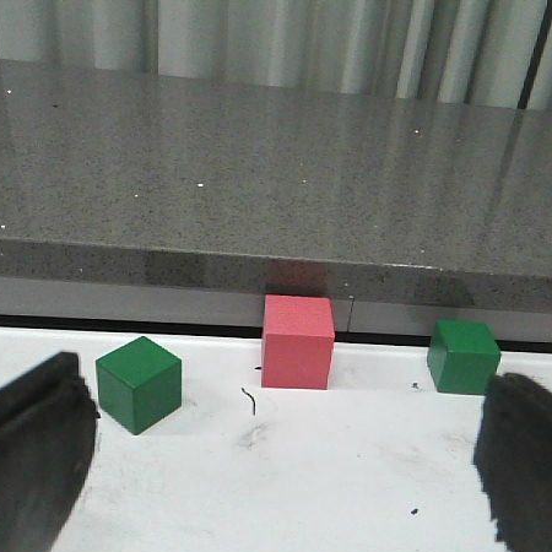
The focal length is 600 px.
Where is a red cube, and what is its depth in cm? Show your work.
Location: (299, 334)
Endpoints: (295, 388), (300, 298)
Apparent size = sqrt((300 - 295)**2 + (388 - 298)**2) = 90 px
Real size ~ 8.1 cm
Depth = focal length * real size / apparent size = 600 * 8.1 / 90 = 54.0 cm
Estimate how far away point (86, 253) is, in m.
0.54
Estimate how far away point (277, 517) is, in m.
0.42
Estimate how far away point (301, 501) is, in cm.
43.6
